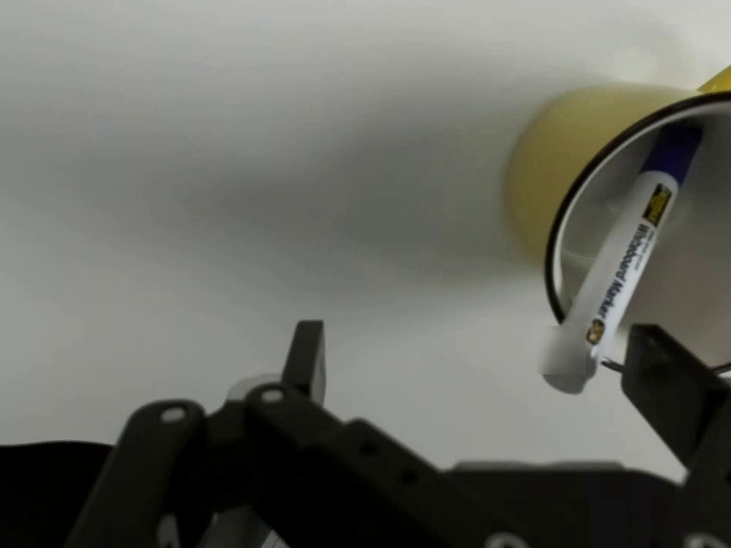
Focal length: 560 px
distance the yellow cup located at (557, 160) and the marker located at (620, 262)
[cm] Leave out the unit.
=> 4.6
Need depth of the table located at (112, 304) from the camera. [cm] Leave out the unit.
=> 28.3
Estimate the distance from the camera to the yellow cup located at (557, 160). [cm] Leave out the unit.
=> 20.0
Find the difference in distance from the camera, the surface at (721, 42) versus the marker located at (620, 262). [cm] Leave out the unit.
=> 5.2
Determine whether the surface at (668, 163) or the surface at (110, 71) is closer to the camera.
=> surface at (668, 163)
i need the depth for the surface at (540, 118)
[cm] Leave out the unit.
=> 24.0
